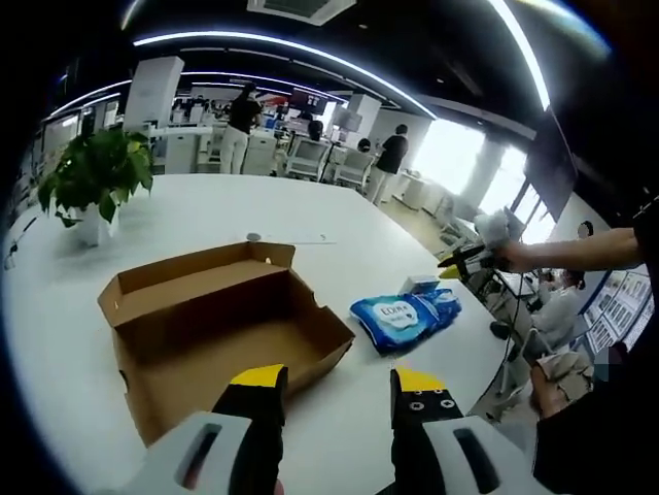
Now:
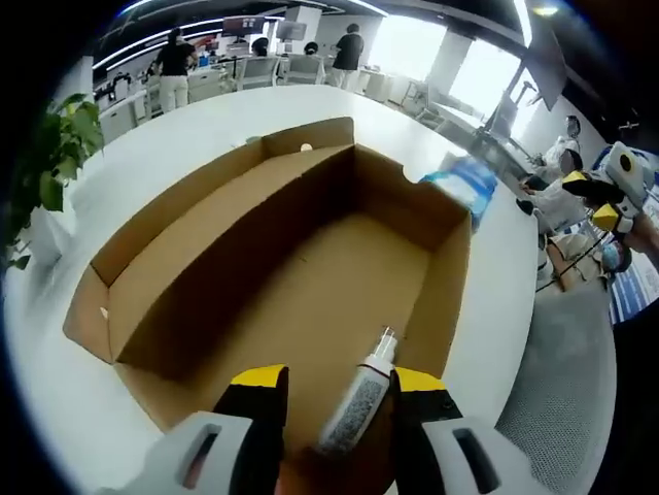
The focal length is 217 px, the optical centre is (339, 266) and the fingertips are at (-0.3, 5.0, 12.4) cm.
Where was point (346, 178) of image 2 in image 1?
[282, 292]
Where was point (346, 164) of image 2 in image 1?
[282, 282]
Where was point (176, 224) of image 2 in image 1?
[169, 282]
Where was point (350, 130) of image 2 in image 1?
[290, 257]
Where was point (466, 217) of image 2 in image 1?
[349, 340]
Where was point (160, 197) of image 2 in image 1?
[167, 261]
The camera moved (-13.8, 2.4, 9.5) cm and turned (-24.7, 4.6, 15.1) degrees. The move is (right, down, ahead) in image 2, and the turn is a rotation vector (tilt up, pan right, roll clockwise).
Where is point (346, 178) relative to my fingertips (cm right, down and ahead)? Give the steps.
In image 1: (282, 292)
Lens distortion: small
With the camera's turn undone = (282, 292) rotated by (24.7, -4.6, -15.1) degrees = (258, 214)
Shift in x = 258 - 346 = -88 px
Pixels from centre = 258 - 339 = -81 px
Depth = (focal length · move right - pixels from centre · move ahead) / shift = (217 · (-13.8) - (-81) · 9.5) / (-88) = (-2994.6 - (-769.5)) / (-88) = -2225.1 / (-88) = 25.3 cm
Right of the camera ≈ 0.9 cm
Down from the camera ≈ -10.8 cm
From the fingertips = (right, down, depth) - fingertips = (0.9, -10.8, 25.3) - (-0.3, 5.0, 12.4) = (1.2, -15.8, 12.9) cm
Would closing now pinch that exact spot? no
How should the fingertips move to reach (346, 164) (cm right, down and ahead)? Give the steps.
In image 1: (282, 282)
Lens distortion: small
With the camera's turn undone = (282, 282) rotated by (24.7, -4.6, -15.1) degrees = (253, 204)
Shift in x = 253 - 346 = -93 px
Pixels from centre = 253 - 339 = -86 px
Depth = (focal length · move right - pixels from centre · move ahead) / shift = (217 · (-13.8) - (-86) · 9.5) / (-93) = (-2994.6 - (-817)) / (-93) = -2177.6 / (-93) = 23.4 cm
Right of the camera ≈ 0.9 cm
Down from the camera ≈ -12.0 cm
From the fingertips = (right, down, depth) - fingertips = (0.9, -12.0, 23.4) - (-0.3, 5.0, 12.4) = (1.2, -17.0, 11.0) cm
Would closing now pinch that exact spot? no
